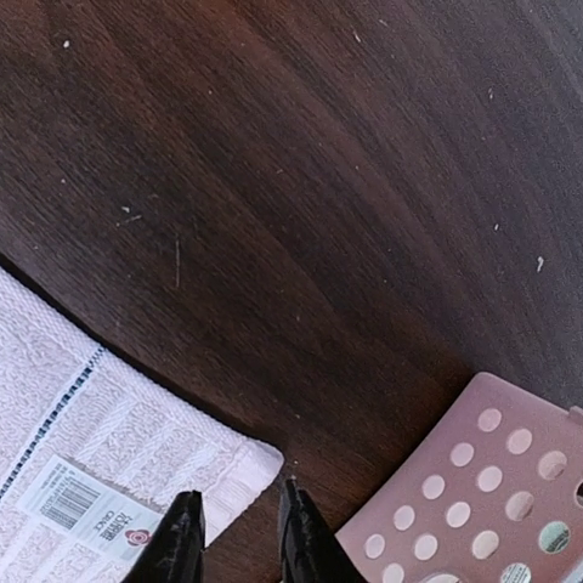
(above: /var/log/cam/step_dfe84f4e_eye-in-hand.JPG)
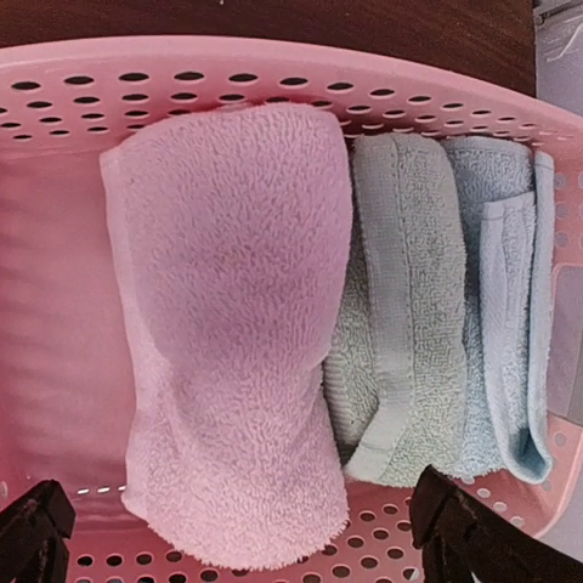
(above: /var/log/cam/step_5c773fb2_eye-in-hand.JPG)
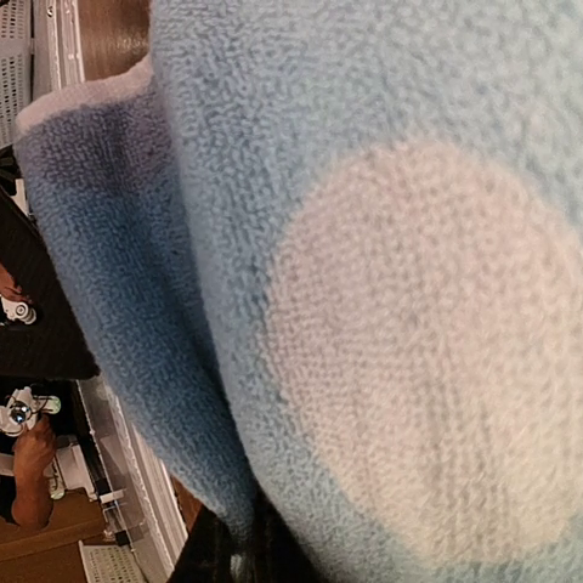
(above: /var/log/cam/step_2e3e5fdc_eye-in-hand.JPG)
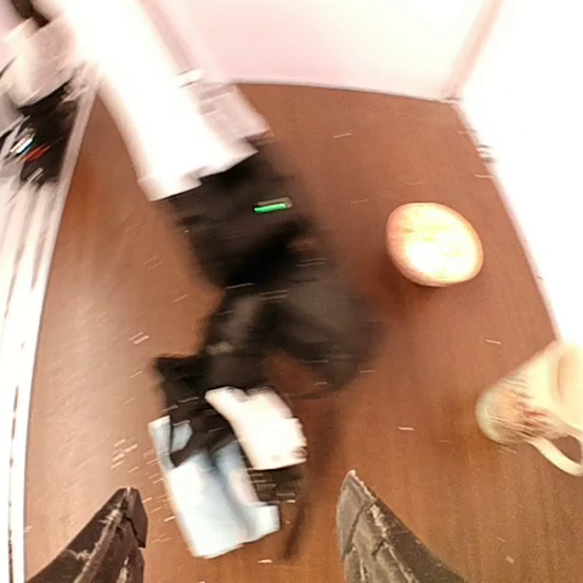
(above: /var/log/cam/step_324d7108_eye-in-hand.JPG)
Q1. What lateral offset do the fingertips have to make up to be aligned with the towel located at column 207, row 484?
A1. left 3.0 cm

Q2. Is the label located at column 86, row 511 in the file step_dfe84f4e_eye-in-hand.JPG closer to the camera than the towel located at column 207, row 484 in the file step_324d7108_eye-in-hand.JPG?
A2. yes

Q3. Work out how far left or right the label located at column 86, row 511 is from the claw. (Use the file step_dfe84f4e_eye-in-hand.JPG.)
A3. left 5.4 cm

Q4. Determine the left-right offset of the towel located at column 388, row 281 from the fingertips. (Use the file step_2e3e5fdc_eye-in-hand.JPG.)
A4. right 1.6 cm

